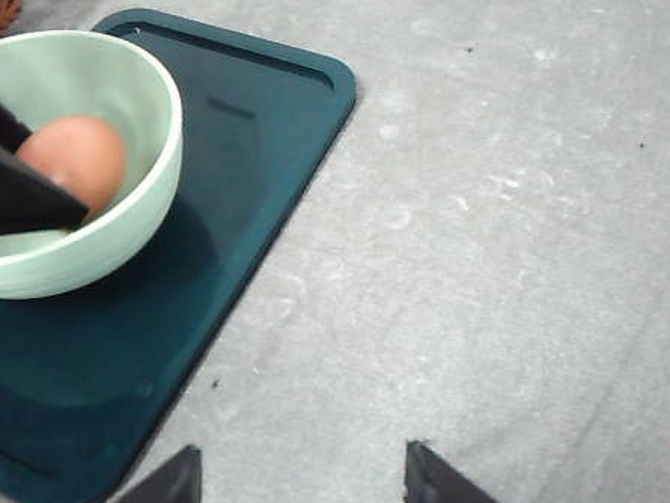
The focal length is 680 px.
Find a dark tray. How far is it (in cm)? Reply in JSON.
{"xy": [38, 395], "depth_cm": 27.8}
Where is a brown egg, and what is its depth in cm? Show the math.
Pixel: (79, 152)
Edges: (45, 125), (117, 188)
Apparent size = √((117 - 45)² + (188 - 125)²) = 96 px
True size ≈ 3.9 cm
Depth = focal length × true size / apparent size = 680 × 3.9 / 96 = 27.6 cm
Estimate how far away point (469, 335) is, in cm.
28.8
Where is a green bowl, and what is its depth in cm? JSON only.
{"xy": [48, 74], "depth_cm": 31.6}
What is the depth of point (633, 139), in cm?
34.2
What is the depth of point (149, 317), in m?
0.295
